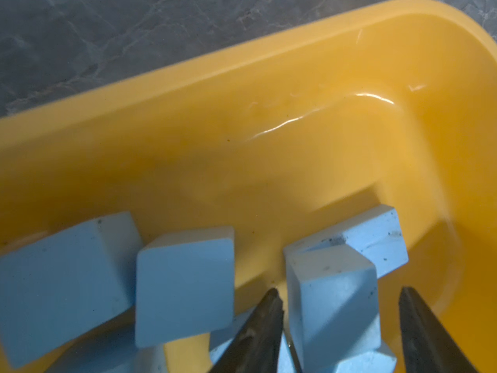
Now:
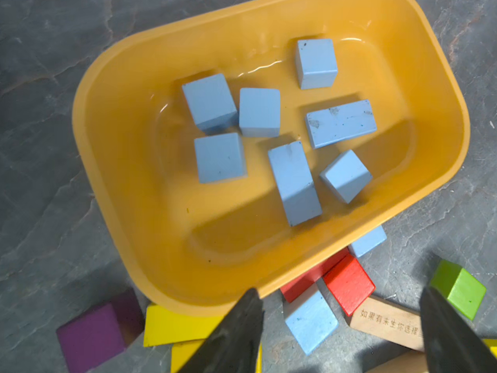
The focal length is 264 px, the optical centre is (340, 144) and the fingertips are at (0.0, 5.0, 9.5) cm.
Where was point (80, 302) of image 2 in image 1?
out of view
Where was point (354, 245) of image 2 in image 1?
out of view
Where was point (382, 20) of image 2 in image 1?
[430, 74]
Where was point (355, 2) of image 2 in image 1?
[387, 47]
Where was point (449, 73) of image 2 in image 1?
out of view
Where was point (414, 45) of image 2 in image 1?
[484, 127]
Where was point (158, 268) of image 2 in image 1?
out of view
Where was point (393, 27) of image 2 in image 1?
[448, 86]
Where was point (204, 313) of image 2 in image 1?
out of view
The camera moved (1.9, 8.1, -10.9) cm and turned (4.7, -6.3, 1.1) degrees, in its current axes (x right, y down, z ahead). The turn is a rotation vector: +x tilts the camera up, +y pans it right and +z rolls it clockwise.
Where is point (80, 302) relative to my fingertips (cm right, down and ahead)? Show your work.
In image 1: out of view, so can't triangulate
Estimated depth ~ 18.2 cm
Right of the camera ~ -18.1 cm
Down from the camera ~ 10.2 cm
Offset = (right, down, depth) - fingertips = (-18.1, 10.2, 18.2) - (0.0, 5.0, 9.5) = (-18.1, 5.2, 8.7) cm
Between the fingers? no
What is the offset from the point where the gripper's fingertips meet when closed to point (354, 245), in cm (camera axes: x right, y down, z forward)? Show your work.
In image 1: out of view, so can't triangulate
Estimated depth ~ 20.7 cm
Right of the camera ~ 1.1 cm
Down from the camera ~ 7.5 cm
Offset = (right, down, depth) - fingertips = (1.1, 7.5, 20.7) - (0.0, 5.0, 9.5) = (1.1, 2.5, 11.2) cm
Between the fingers? no
